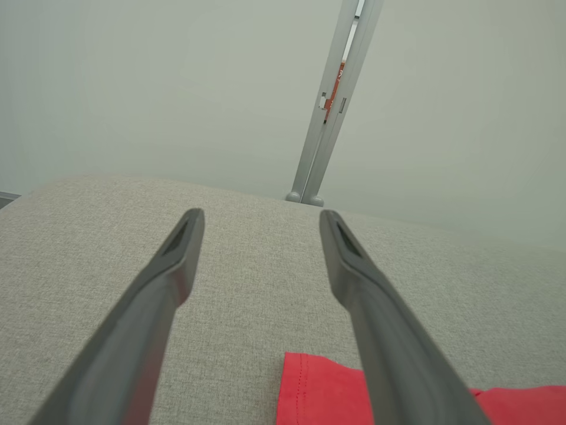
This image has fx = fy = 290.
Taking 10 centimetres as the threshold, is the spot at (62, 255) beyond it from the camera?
Yes.
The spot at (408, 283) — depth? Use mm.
Approx. 352 millimetres.
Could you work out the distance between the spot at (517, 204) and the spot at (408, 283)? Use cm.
Approx. 70.4 centimetres.
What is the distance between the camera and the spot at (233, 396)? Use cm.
Approx. 20.4 centimetres.
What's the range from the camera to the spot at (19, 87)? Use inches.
Approx. 24.2 inches.
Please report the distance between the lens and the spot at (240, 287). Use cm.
Approx. 28.5 centimetres.
